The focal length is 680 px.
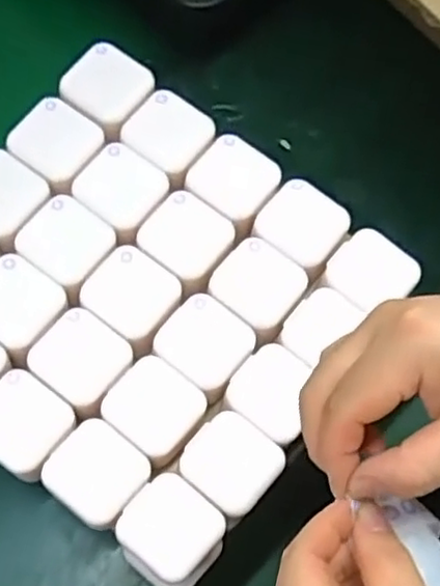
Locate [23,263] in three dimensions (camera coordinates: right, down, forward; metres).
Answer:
(-0.129, -0.017, 0.457)

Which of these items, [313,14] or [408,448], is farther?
[313,14]

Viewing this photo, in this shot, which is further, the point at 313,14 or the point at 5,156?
the point at 313,14

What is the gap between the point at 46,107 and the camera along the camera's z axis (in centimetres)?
50.8

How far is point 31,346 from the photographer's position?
43.6cm

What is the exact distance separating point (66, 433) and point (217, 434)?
0.094 meters

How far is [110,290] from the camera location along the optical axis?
45.8cm

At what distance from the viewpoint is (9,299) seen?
44.6cm

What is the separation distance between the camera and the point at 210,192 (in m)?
0.498

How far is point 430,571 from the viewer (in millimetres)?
273

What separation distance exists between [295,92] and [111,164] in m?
0.217

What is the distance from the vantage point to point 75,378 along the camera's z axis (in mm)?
429

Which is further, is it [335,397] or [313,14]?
[313,14]

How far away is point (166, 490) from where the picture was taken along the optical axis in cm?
40.4

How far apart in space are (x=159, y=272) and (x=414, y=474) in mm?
251

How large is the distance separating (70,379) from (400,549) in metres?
0.241

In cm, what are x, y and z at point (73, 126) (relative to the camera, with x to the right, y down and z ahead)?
(-10.3, -11.1, 50.7)

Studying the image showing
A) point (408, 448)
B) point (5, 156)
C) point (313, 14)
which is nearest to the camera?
point (408, 448)

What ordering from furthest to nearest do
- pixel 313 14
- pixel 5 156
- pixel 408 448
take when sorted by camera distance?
pixel 313 14 > pixel 5 156 > pixel 408 448

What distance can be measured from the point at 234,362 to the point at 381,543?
201 millimetres

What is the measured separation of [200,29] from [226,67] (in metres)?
0.042

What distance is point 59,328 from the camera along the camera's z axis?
0.444 m

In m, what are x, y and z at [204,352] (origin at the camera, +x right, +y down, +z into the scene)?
(-0.010, 0.040, 0.447)
